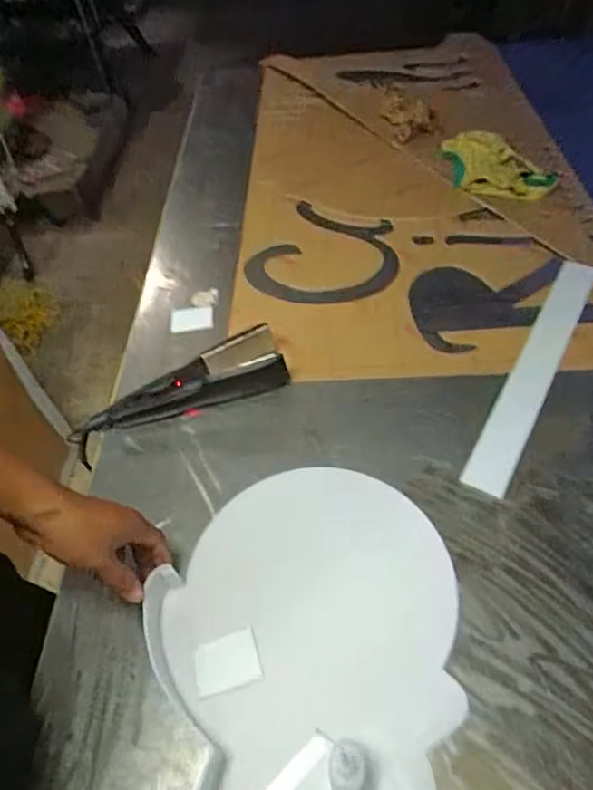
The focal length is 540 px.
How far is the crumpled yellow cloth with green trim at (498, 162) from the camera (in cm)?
106.5
